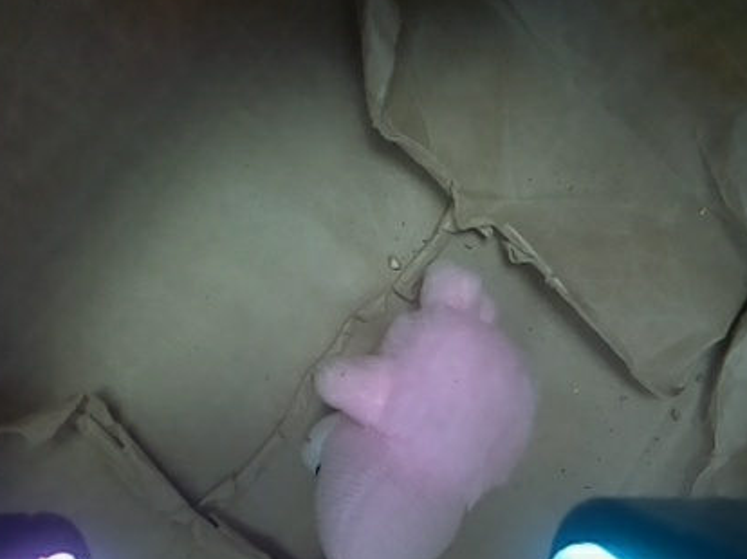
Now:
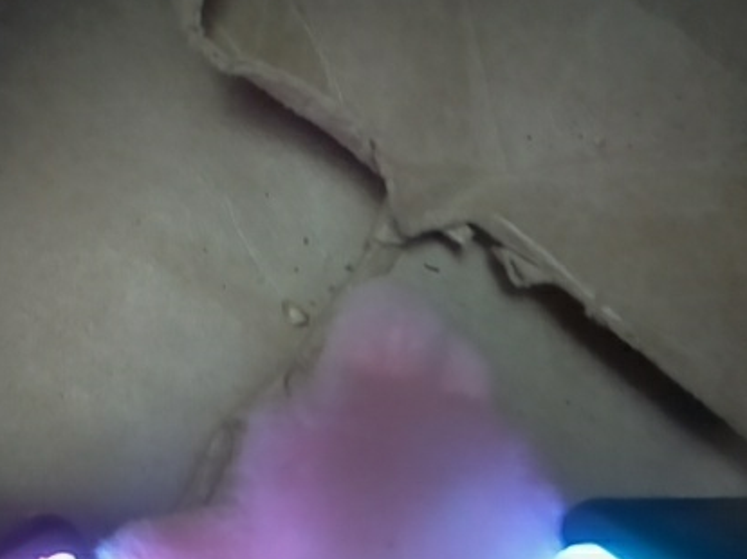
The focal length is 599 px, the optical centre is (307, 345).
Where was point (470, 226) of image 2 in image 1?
[492, 227]
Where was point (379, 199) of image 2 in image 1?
[446, 207]
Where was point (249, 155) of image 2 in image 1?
[379, 173]
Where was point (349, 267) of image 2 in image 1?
[424, 241]
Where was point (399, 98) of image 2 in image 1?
[464, 153]
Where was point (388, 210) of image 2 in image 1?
[452, 214]
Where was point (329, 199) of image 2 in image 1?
[419, 202]
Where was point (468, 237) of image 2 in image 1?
[490, 233]
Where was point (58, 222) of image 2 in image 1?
[276, 198]
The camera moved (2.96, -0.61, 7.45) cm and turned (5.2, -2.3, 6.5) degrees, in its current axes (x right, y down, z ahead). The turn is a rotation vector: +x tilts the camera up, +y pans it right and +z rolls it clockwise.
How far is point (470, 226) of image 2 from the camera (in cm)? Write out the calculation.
In image 1: (492, 227)
Lens distortion: small
Without the rotation = (492, 227) rotated by (-5.2, 2.3, -6.5) degrees = (504, 260)
Shift in x = 504 - 470 = 34 px
Pixels from centre = 504 - 307 = 197 px
Depth = (focal length * move right - pixels from centre * move ahead) / shift = (599 * 2.96 - 197 * 7.45) / 34 = (1773.04 - 1467.65) / 34 = 305.39 / 34 = 9.0 cm
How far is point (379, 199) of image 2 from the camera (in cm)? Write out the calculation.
In image 1: (446, 207)
Lens distortion: small
Without the rotation = (446, 207) rotated by (-5.2, 2.3, -6.5) degrees = (455, 246)
Shift in x = 455 - 379 = 76 px
Pixels from centre = 455 - 307 = 148 px
Depth = (focal length * move right - pixels from centre * move ahead) / shift = (599 * 2.96 - 148 * 7.45) / 76 = (1773.04 - 1102.6) / 76 = 670.44 / 76 = 8.8 cm
